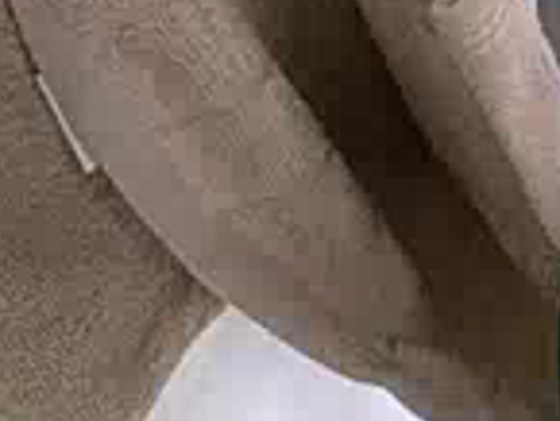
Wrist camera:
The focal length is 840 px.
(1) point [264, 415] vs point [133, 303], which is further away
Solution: point [264, 415]
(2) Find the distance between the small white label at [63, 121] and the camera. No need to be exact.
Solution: approx. 8 in
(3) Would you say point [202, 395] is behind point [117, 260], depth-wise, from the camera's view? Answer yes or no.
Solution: yes
